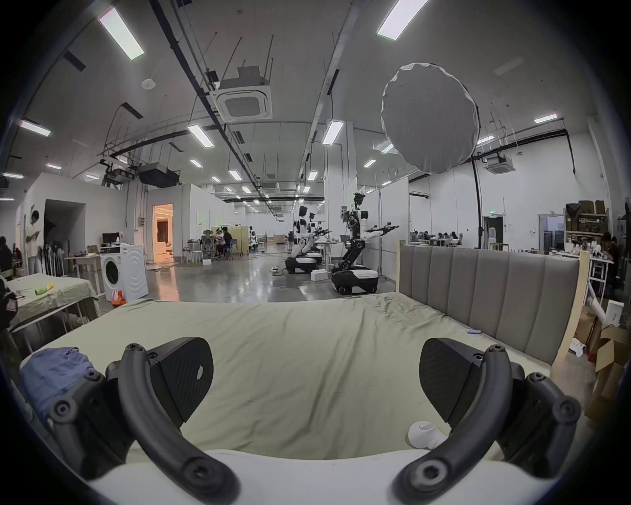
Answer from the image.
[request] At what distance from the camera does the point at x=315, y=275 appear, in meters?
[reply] Depth: 3.589 meters.
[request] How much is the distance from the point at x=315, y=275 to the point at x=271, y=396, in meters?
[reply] roughly 3.206 meters
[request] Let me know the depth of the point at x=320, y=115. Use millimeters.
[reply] 5497 millimeters or so.
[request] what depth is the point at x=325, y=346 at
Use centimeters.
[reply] Roughly 64.4 centimeters.
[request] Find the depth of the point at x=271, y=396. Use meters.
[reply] That's 0.385 meters.
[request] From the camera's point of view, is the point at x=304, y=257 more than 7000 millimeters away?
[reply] no
